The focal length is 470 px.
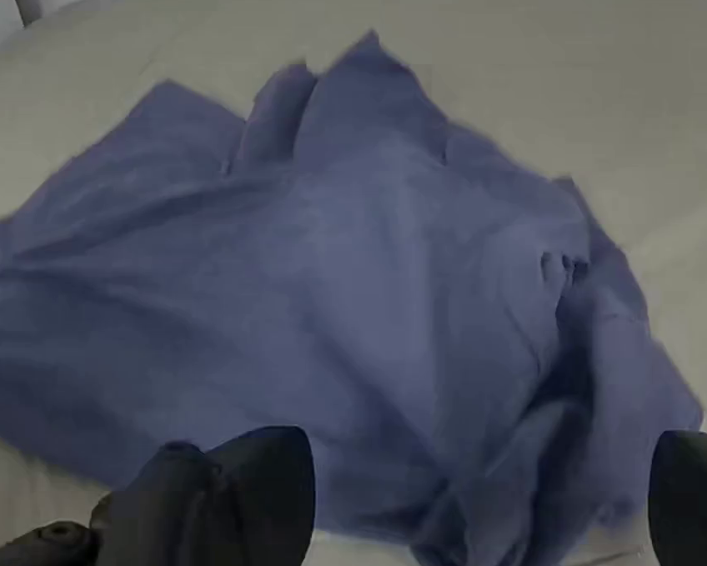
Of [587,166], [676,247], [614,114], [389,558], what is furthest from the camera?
[614,114]

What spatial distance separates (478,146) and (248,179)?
6.25 inches

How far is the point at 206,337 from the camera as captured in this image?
26.0 cm

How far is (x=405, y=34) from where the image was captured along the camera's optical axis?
496 millimetres

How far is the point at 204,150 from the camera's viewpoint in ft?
1.207

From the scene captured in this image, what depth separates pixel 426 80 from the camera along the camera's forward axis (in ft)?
1.347

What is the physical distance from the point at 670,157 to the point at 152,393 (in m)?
0.380

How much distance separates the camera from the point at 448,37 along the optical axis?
18.75 inches

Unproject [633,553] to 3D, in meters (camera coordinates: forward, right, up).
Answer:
(0.161, 0.111, -0.123)

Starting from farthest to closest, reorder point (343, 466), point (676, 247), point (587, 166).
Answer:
point (587, 166) → point (676, 247) → point (343, 466)

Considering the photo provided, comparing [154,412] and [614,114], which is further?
[614,114]

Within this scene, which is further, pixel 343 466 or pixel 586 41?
pixel 586 41

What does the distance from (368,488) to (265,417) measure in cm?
6.2

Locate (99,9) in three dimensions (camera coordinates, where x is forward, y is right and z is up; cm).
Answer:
(101.5, -71.4, 65.9)

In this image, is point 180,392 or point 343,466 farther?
point 180,392

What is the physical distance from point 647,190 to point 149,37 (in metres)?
0.758

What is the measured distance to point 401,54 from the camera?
1.504ft

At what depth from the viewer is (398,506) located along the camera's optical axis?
0.194 metres

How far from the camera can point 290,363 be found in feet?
0.788

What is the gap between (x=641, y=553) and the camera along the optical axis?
0.523ft

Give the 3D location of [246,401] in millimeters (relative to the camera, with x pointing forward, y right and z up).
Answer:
(238, -56, -60)

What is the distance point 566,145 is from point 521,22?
27.6 cm
